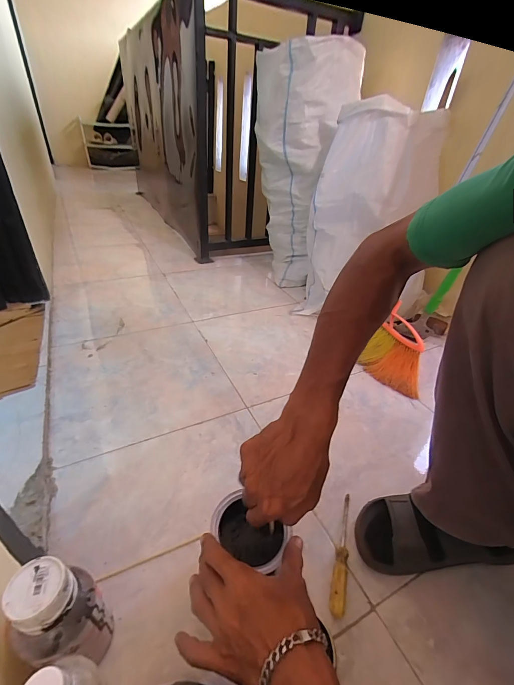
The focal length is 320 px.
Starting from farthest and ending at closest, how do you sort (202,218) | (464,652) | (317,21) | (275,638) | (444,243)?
(202,218) > (317,21) > (464,652) > (444,243) > (275,638)

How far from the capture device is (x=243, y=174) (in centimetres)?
222.1

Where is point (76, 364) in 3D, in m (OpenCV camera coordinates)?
(-0.452, 0.055, 0.792)

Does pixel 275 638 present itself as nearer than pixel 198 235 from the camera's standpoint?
Yes

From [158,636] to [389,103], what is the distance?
124.4cm

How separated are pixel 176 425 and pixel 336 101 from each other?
1065mm

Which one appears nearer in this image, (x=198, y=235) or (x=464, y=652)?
(x=464, y=652)

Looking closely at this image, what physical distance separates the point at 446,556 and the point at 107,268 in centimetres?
135.7

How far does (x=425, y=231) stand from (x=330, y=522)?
18.03 inches

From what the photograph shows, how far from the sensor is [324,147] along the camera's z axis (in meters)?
0.99

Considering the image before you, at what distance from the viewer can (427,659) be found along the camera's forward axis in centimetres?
38.7

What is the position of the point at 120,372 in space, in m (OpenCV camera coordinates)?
(-0.334, 0.074, 0.774)

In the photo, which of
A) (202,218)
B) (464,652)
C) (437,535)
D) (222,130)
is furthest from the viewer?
(222,130)

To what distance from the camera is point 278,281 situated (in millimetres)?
1324

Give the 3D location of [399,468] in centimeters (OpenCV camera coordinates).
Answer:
(27.5, 24.3, 60.8)

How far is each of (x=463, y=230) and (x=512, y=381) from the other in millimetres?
156

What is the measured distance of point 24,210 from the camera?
1369 mm

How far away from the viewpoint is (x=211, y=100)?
1.78 meters

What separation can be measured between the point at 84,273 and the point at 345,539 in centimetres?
123.1

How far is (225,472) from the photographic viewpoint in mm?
577

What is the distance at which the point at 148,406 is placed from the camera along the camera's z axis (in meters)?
0.69

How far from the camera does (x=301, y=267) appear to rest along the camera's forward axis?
124.9 centimetres

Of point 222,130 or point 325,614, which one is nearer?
point 325,614
